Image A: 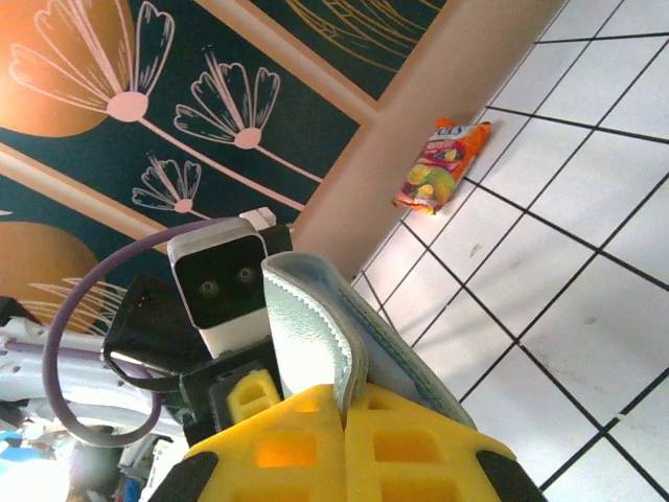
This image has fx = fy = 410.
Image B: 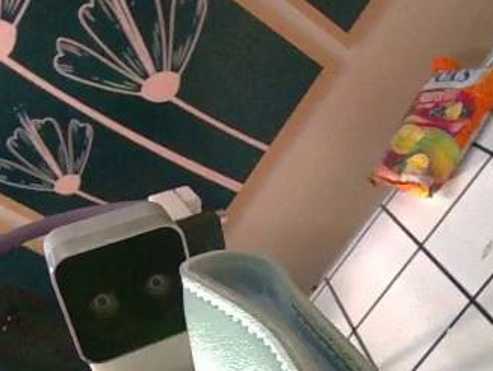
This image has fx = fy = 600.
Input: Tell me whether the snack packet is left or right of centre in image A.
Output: Right
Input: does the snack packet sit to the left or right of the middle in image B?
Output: Right
